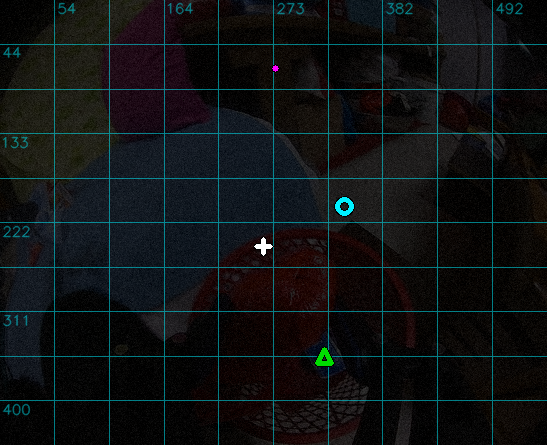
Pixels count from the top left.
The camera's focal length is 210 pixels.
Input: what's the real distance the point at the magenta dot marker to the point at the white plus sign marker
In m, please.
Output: 0.521 m.
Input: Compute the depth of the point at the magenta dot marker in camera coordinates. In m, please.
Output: 0.441 m.
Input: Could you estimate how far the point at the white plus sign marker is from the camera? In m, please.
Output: 0.261 m.
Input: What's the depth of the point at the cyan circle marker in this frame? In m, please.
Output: 0.754 m.
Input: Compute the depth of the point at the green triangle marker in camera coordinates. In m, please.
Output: 0.237 m.
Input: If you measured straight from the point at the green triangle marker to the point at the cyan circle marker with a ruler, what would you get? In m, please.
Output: 0.618 m.
